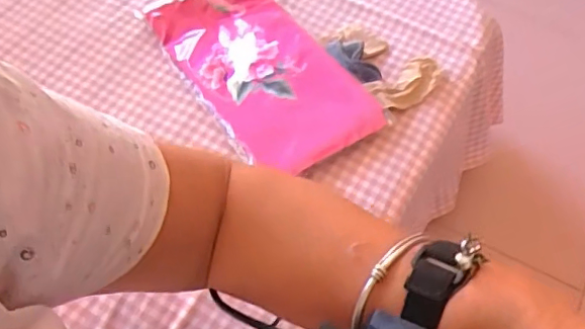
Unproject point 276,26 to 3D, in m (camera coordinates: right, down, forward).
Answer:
(-0.020, -0.187, 0.800)

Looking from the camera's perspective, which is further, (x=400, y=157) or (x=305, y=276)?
(x=400, y=157)

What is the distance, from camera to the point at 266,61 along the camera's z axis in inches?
30.18

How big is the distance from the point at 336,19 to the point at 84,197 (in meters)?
0.660

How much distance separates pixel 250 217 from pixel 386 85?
1.549 ft

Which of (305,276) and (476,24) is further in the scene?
(476,24)

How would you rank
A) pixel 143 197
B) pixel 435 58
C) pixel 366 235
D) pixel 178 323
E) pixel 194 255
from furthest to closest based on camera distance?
pixel 435 58
pixel 178 323
pixel 194 255
pixel 366 235
pixel 143 197

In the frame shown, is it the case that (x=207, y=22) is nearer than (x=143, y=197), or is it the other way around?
(x=143, y=197)

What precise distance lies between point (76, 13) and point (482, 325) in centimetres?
76.0

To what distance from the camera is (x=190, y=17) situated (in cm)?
79.9

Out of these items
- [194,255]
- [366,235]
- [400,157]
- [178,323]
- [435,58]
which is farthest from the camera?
[435,58]

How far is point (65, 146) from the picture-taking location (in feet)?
0.742

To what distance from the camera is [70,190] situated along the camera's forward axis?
0.731 ft

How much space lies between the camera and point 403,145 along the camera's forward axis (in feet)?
2.330

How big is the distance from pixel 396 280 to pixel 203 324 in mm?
389

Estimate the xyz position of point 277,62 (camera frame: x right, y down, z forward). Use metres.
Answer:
(-0.018, -0.132, 0.761)

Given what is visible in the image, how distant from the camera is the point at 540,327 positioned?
0.224 metres

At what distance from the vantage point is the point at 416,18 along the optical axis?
0.833m

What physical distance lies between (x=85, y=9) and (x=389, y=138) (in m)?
0.472

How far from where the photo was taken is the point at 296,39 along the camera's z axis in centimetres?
79.1

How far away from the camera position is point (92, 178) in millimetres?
235

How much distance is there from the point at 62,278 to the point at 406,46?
660 mm

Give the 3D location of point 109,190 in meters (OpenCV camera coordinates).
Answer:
(-0.077, 0.012, 0.244)
